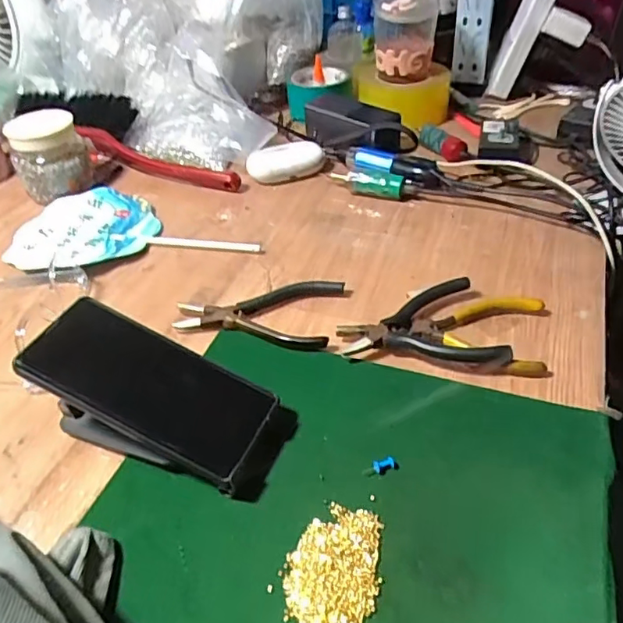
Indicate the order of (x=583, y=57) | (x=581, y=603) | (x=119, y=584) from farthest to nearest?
(x=583, y=57) → (x=119, y=584) → (x=581, y=603)

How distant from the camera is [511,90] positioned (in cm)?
79.3

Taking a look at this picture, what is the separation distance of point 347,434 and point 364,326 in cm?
9.8

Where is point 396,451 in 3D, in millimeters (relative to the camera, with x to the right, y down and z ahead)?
(57, 95, 369)

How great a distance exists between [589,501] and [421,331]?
17.2cm

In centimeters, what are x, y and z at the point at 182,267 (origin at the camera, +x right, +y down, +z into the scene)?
(-12.9, -4.4, 55.5)

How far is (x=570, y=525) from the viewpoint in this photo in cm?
32.1

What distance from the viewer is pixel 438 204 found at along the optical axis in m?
0.60

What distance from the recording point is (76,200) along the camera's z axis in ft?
2.14

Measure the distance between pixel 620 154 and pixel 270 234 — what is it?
36.5 cm

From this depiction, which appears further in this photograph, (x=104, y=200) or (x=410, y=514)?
(x=104, y=200)

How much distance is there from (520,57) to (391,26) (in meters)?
0.20

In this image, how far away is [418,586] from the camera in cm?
30.2

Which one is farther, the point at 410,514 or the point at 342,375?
the point at 342,375

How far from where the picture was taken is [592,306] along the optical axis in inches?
18.41

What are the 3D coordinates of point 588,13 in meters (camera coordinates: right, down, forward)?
(0.379, -0.407, 0.760)

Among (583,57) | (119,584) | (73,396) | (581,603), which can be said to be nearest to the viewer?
(581,603)

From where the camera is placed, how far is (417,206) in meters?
0.61

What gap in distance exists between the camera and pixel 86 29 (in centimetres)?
77.3

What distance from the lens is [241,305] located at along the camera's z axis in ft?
1.58

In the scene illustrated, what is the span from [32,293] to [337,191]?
1.112 ft

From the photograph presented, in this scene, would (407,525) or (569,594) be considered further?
(407,525)

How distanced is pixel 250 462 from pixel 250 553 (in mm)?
63
